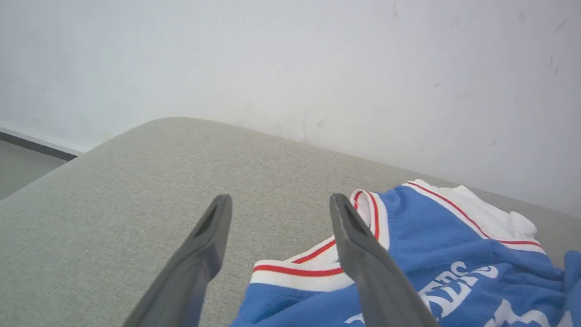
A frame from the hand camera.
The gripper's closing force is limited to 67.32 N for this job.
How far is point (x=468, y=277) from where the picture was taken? about 20.9 cm
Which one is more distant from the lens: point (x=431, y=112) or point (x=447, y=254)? point (x=431, y=112)
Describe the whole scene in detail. A blue, white and red piece of fabric, possibly a sports jersey, lies crumpled on a grey-beige surface with a rounded edge. Two dark gripper fingers reach into the view from the bottom, and a plain pale wall fills the background.
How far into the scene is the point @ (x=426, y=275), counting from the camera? about 21.7 cm
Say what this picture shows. A robot gripper's two dark fingers are over a crumpled blue, white and red cloth item on a grey-beige surface.
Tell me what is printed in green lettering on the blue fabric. The lettering is white, not green.
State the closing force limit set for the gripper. The closing force limit is 67.32 N.
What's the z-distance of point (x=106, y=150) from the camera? about 36.0 cm
